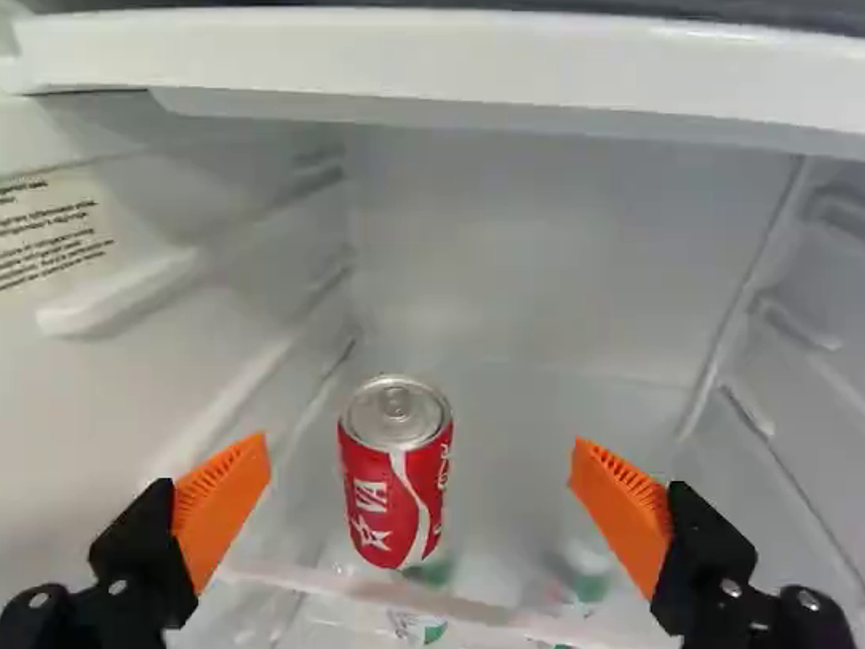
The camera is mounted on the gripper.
### Guess how far the red can is from the lens. Write numbers in words.
one hundred eighty-four millimetres

### I'm curious how wide the red can is. Write numbers in words.
fifty-one millimetres

### Length of the red can (longest side)? Write numbers in words.
one hundred eight millimetres

